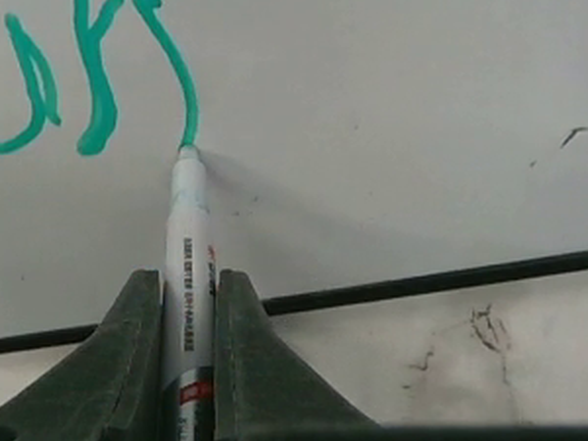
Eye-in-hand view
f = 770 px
**Which is further off, pixel (553,410) or pixel (555,193)?**
Pixel (553,410).

**Of the two, pixel (420,126) and pixel (59,332), which is closest to the camera?**
Pixel (420,126).

**Figure out whether pixel (126,300) or pixel (551,153) is nearer the camera.**
Pixel (126,300).

**How far back from the lens is pixel (120,181)? I need it in meters.**
About 0.192 meters.

